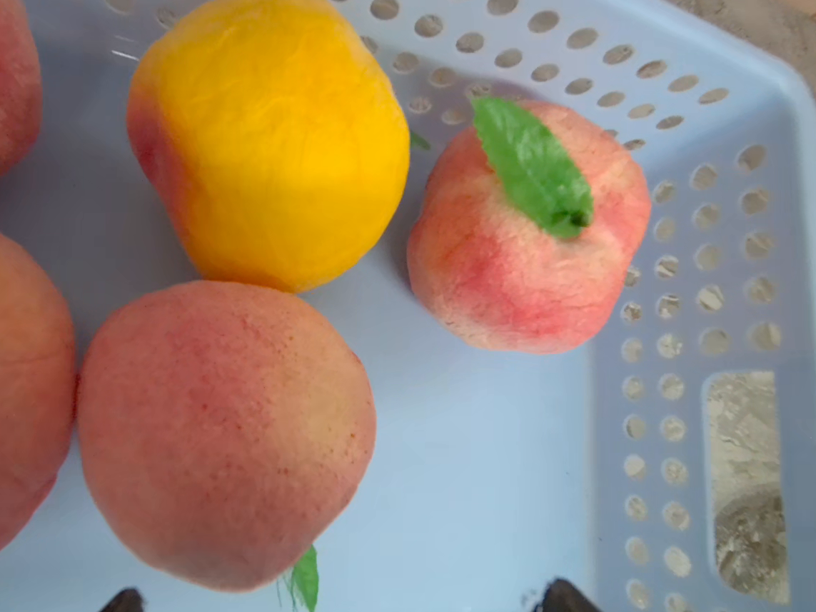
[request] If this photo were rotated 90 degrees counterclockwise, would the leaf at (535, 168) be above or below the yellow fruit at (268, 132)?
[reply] Above.
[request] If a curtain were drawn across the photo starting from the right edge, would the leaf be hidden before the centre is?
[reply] Yes.
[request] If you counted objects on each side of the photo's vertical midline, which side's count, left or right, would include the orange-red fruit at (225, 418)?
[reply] Left.
